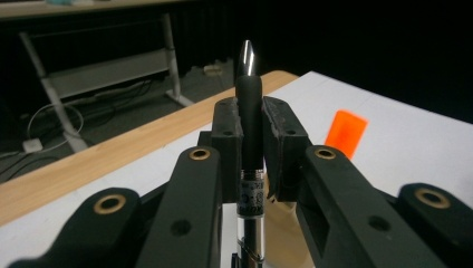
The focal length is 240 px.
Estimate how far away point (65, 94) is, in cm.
135.9
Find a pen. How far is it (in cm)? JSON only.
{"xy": [249, 87], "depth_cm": 10.7}
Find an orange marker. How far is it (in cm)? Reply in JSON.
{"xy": [348, 124], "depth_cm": 18.7}
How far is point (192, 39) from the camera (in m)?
2.104
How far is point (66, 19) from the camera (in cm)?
80.1
